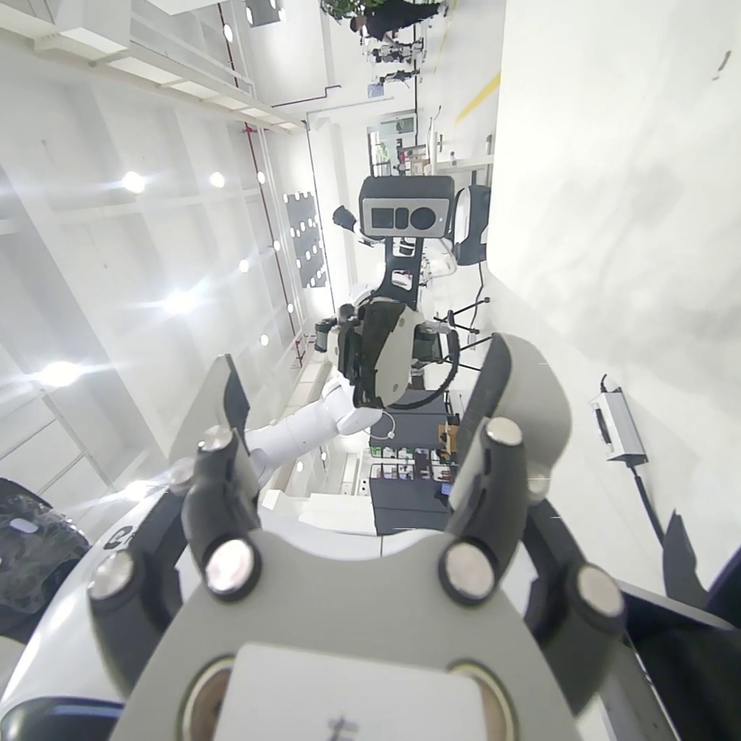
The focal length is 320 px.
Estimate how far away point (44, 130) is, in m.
3.144
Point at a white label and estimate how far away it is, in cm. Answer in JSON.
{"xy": [283, 693], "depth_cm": 4.9}
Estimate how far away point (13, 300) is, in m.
2.957
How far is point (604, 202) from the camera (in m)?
0.310
